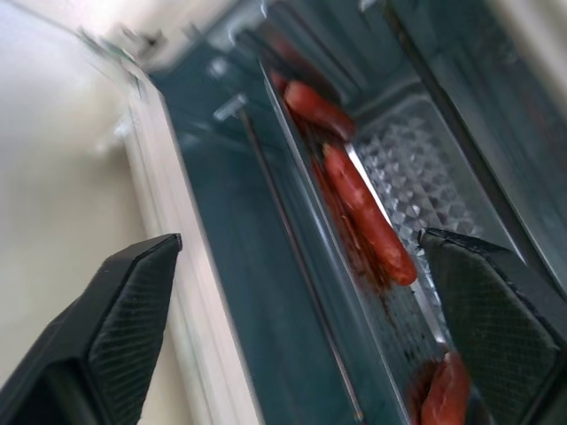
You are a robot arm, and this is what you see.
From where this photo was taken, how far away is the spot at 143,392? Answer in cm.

About 7.6 centimeters.

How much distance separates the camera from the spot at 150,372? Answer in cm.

About 7.9 centimeters.

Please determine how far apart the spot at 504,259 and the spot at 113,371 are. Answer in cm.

About 8.0 centimeters.

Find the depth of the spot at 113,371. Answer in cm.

About 6.2 centimeters.

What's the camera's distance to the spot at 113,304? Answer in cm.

About 6.4 centimeters.

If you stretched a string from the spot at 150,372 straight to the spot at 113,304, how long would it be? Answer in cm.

About 2.5 centimeters.

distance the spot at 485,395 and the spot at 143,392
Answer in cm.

About 7.2 centimeters.

